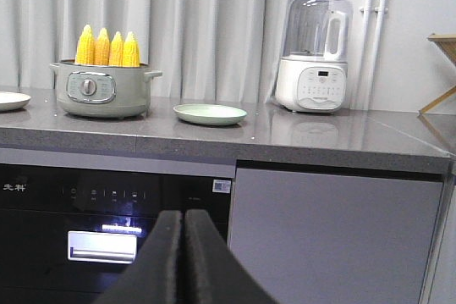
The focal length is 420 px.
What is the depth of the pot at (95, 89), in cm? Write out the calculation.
Physical span ~ 23.6 cm
Endpoints: (56, 87), (150, 92)
Span in the image = sqrt((150 - 56)**2 + (92 - 87)**2) = 94 px
Distance from the camera = focal length * physical span / span in the image = 420 * 23.6 / 94 = 105.4 cm
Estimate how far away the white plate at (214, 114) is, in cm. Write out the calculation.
Physical span ~ 17.8 cm
Endpoints: (177, 114), (246, 114)
Span in the image = 246 - 177 = 69 px
Distance from the camera = focal length * physical span / span in the image = 420 * 17.8 / 69 = 108.3 cm
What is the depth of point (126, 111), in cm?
105.8
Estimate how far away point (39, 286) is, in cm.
104.5
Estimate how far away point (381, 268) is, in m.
1.00
